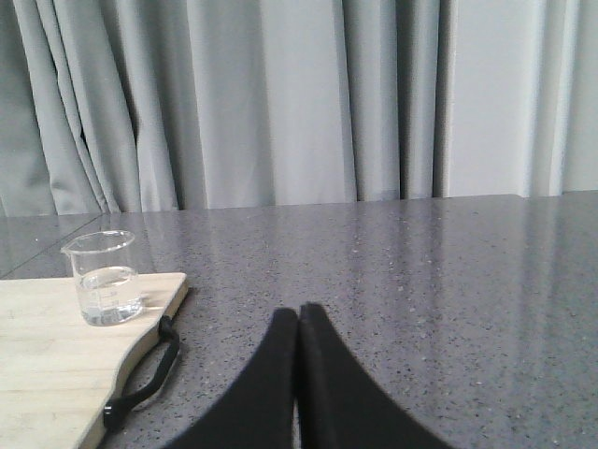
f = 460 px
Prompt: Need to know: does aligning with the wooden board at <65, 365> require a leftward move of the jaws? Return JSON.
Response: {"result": true}

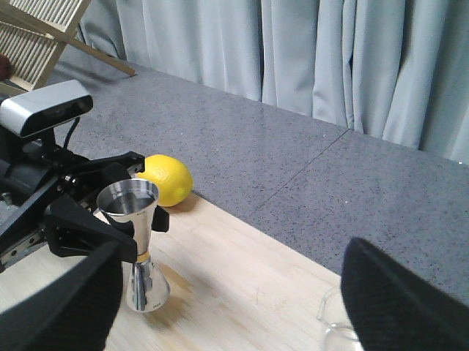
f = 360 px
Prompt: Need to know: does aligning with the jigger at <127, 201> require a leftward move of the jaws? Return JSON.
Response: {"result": true}

